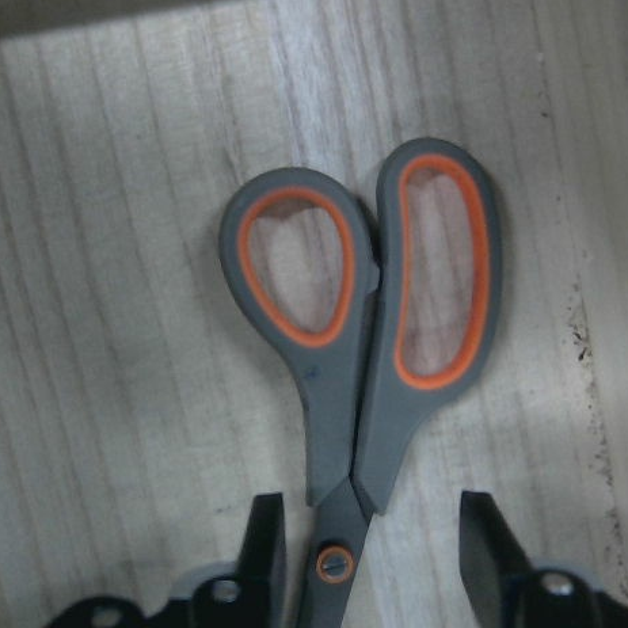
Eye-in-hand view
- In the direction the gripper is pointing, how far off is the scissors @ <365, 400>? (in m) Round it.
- 0.02 meters
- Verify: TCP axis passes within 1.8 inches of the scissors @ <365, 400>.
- yes
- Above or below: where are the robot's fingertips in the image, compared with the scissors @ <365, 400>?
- below
